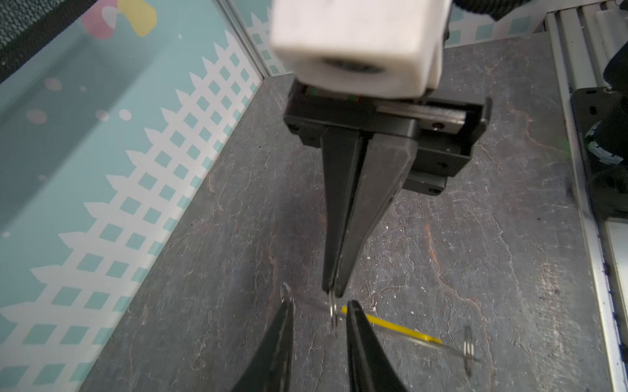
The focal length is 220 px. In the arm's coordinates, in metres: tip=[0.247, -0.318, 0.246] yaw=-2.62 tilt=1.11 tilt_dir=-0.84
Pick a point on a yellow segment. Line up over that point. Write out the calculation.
Yellow segment: at (378, 321)
Where the gripper would land: (387, 339)
Offset right in the picture ~ -0.008 m
Offset up in the picture ~ 0.018 m
Picture right, in the arm's axes = (cos(yaw), sin(yaw)) = (cos(-2.62), sin(-2.62)) = (-0.867, -0.498)
Picture up, in the arm's axes = (-sin(yaw), cos(yaw)) = (0.498, -0.867)
Move = offset right * picture right + offset up * picture up = -0.008 * (-0.867, -0.498) + 0.018 * (0.498, -0.867) = (0.016, -0.012) m
New position = tip + move = (0.247, -0.318) + (0.016, -0.012) = (0.263, -0.330) m
Distance to move = sqrt(0.016**2 + (-0.012)**2) = 0.02000 m
Lined up before moving (within 0.02 m)? 0.02000 >= 0.02, so no
